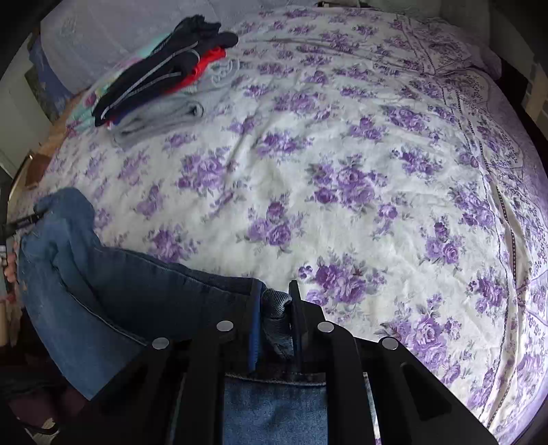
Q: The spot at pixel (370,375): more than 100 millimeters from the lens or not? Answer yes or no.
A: No.
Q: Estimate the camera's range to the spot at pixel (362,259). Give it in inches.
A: Around 6 inches.
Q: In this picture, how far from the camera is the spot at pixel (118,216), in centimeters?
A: Around 22 centimeters.
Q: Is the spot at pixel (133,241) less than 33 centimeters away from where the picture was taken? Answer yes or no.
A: Yes.
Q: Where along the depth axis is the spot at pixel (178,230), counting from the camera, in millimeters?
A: Around 197 millimeters.
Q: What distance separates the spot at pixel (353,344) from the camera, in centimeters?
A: Around 6 centimeters.
